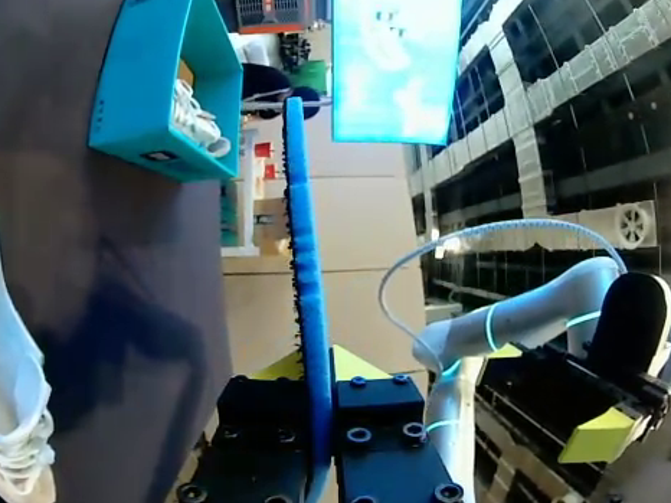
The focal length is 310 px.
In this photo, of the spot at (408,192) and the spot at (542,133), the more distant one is the spot at (542,133).
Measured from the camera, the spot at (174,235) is 0.62 metres away.
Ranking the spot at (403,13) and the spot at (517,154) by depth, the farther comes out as the spot at (517,154).
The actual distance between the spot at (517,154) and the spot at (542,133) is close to 0.68 metres.
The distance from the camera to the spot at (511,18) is 3.87 metres.
